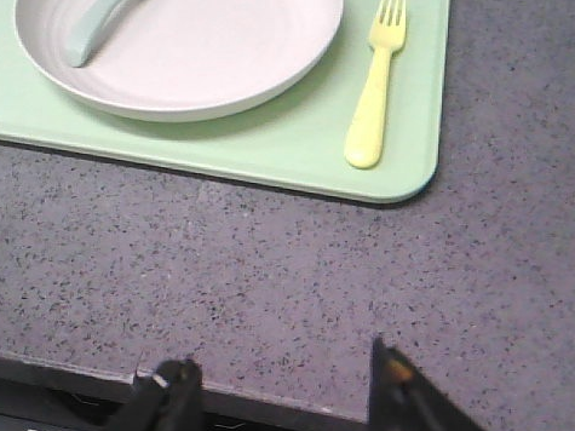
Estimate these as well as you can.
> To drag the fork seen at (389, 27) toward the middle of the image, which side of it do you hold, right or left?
left
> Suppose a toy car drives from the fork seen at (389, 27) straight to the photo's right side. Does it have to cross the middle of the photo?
no
